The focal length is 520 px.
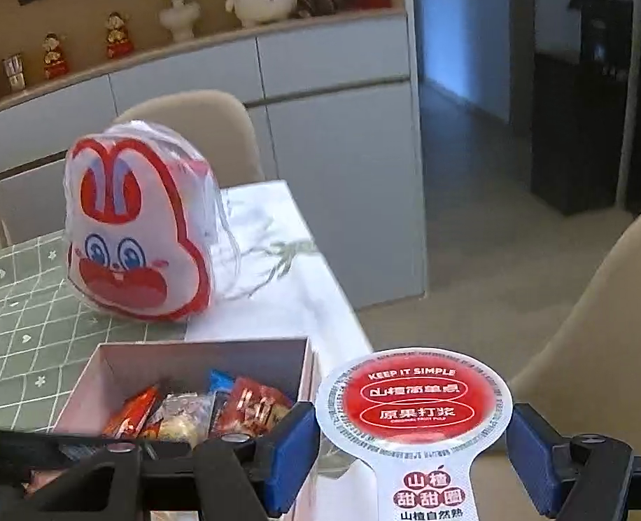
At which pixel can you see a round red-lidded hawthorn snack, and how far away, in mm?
[416,405], 130 mm

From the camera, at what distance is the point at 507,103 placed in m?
3.072

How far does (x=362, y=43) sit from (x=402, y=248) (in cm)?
67.9

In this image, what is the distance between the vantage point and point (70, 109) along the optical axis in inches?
52.42

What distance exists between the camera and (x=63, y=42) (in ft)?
4.760

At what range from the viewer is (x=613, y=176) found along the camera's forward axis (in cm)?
209.2

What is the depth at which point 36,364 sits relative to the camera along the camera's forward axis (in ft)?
1.753

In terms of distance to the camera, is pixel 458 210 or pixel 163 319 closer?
pixel 163 319

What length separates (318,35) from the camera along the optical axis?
1350 mm

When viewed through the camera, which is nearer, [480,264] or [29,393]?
[29,393]

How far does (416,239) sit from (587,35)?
1.218m

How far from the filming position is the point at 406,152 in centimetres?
154.3

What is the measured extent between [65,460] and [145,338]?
0.346 meters

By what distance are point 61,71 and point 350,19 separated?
3.025ft

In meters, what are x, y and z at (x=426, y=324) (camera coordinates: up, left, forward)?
(-0.213, -0.351, 1.701)

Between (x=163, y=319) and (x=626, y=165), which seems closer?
(x=163, y=319)

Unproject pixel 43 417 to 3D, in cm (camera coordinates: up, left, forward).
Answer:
(-15.0, 28.6, 45.8)

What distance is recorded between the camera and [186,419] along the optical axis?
356 millimetres
